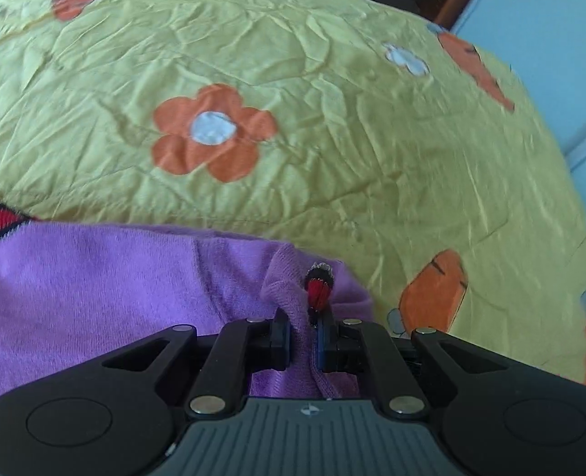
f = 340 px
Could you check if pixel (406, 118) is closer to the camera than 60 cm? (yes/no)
Yes.
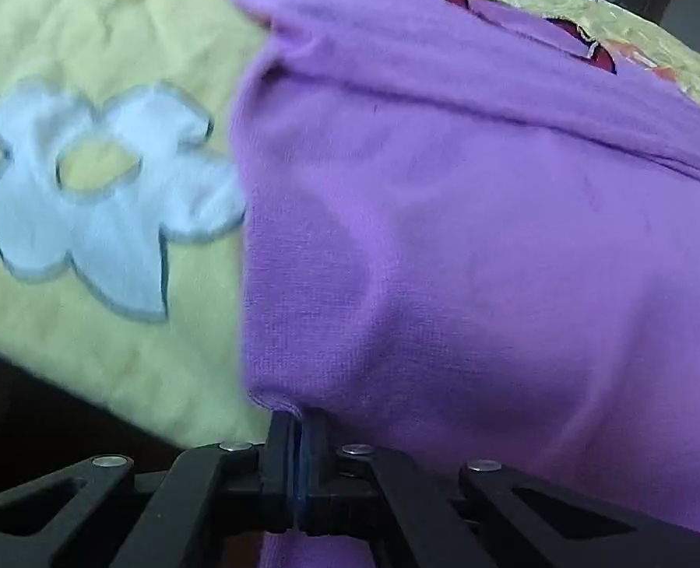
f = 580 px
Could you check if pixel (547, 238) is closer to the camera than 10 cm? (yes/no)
No.
